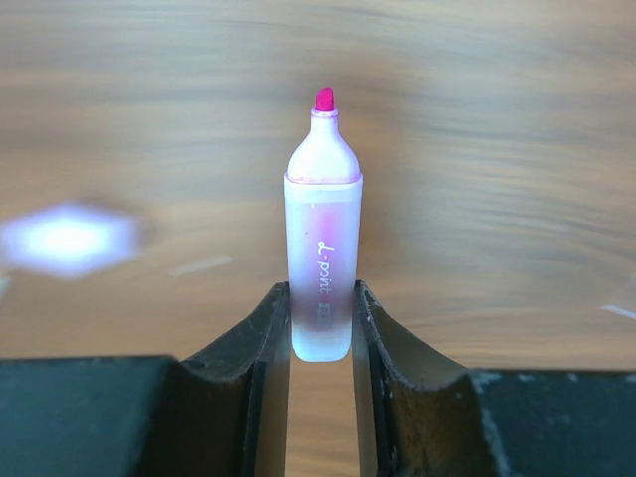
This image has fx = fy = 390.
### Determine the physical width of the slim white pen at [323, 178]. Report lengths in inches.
0.9

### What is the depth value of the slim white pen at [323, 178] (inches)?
4.4

